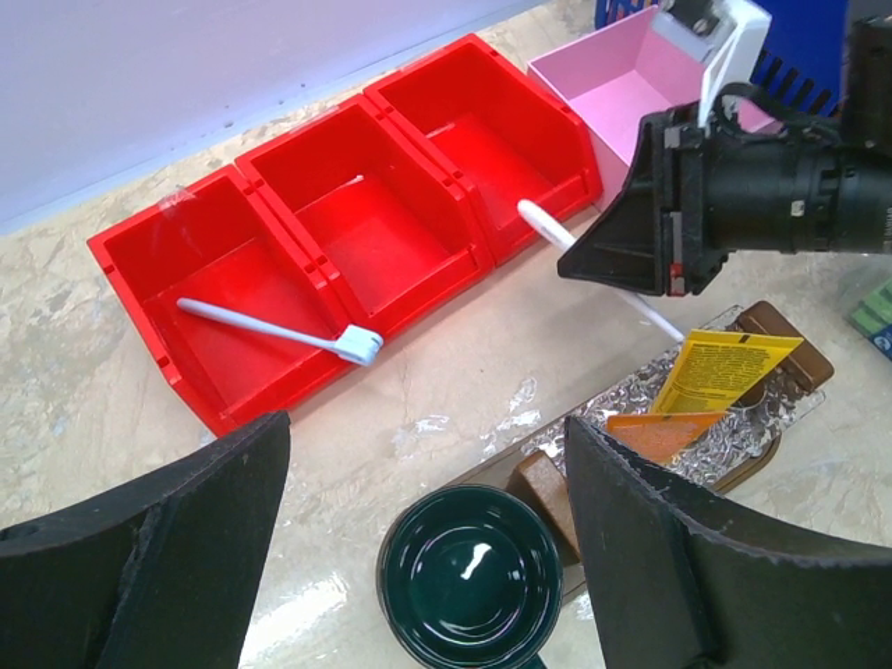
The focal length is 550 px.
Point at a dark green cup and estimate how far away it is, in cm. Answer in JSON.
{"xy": [468, 560], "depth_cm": 32.3}
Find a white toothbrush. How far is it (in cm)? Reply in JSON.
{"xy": [357, 344], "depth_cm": 36.8}
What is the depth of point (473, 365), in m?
0.429
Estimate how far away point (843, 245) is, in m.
0.254
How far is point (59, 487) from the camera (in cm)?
39.1
